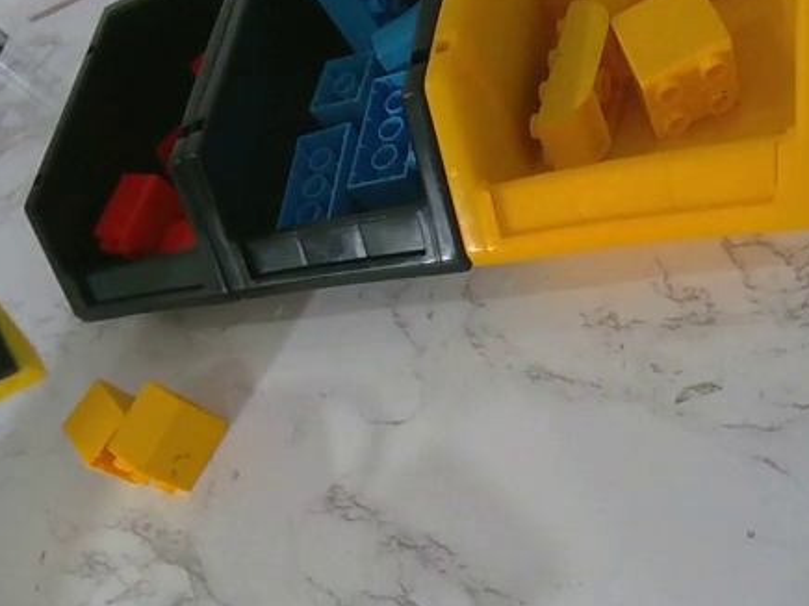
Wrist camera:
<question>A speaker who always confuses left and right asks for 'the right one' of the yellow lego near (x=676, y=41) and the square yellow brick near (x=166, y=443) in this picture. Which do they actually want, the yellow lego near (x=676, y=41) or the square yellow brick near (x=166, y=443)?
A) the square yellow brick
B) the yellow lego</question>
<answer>A)</answer>
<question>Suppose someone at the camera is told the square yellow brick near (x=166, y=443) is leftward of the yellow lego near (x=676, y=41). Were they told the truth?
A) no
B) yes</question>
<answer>B)</answer>
